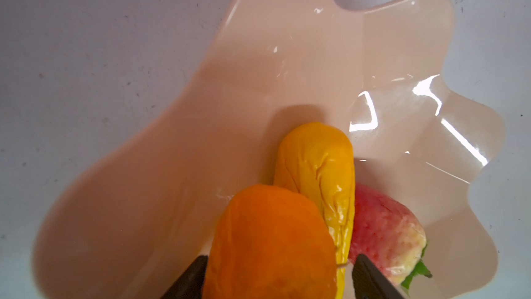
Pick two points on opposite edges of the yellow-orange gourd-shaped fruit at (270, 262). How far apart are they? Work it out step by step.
Real span ≈ 4.8 cm
Edges: (208, 262), (335, 262)
Apparent span = 335 - 208 = 127 px
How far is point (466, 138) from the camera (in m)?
0.159
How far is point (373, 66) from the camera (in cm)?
12.9
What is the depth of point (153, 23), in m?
0.111
